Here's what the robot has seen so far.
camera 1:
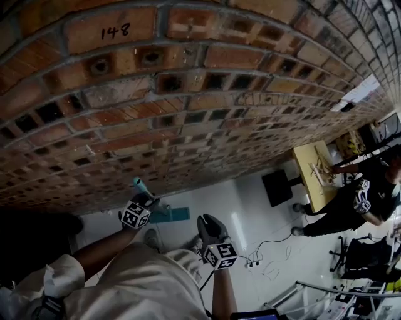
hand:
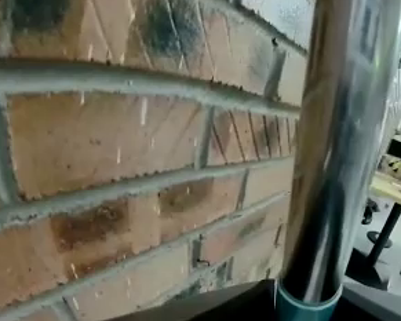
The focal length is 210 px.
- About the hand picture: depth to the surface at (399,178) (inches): 60
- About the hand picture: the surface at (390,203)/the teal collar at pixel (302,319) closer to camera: teal collar at pixel (302,319)
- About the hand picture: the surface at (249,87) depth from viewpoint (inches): 7
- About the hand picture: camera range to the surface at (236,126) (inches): 7
